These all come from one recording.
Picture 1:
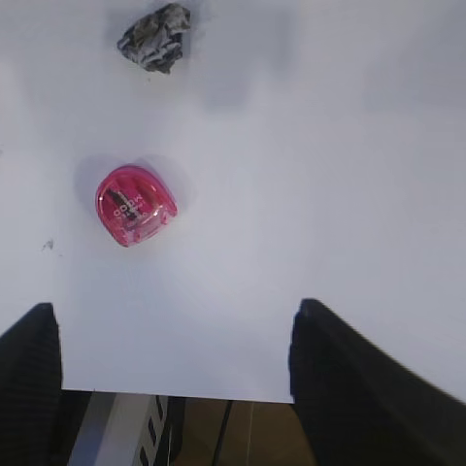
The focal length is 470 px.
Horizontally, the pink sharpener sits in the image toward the left.
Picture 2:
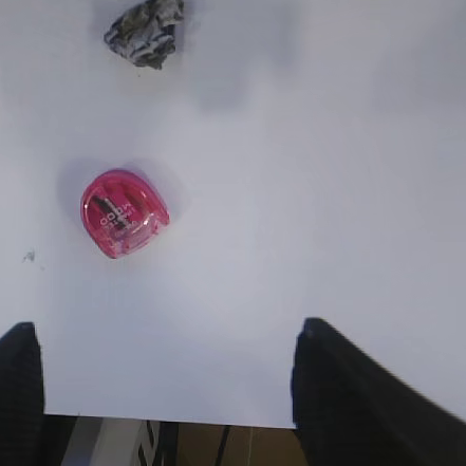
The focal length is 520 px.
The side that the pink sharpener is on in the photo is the left.
